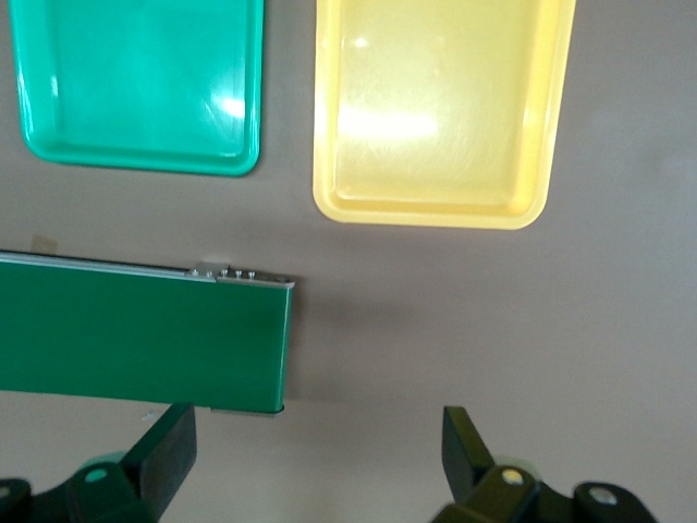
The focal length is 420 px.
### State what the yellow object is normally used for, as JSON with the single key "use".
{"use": "holding or carrying items"}

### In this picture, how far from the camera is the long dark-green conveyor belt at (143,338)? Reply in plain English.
Relative to the camera, the long dark-green conveyor belt at (143,338) sits at a depth of 456 millimeters.

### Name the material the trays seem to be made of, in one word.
Plastic

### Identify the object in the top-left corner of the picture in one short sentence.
It is a shiny green tray with rounded corners.

